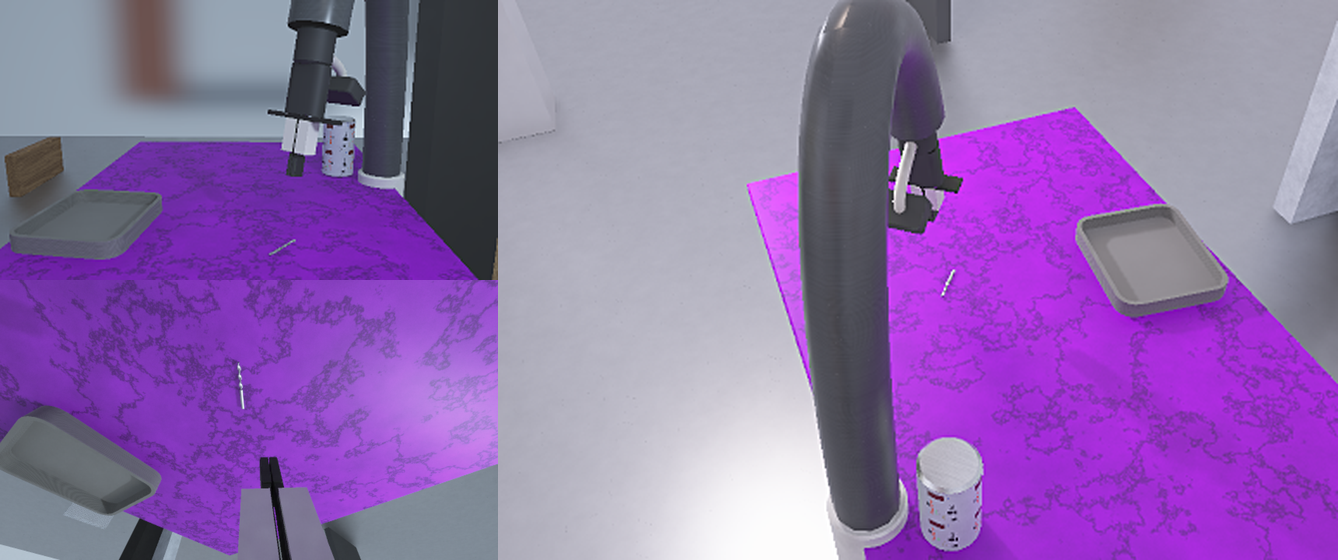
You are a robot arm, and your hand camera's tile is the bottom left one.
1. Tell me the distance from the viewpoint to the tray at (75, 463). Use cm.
Maybe 29.7 cm.
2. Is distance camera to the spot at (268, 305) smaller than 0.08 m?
No
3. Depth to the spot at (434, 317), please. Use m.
About 0.169 m.
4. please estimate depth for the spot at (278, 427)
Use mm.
About 248 mm from the camera.
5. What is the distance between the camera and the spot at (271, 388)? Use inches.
Around 8.4 in.
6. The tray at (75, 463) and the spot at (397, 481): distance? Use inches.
It's about 21.0 in.
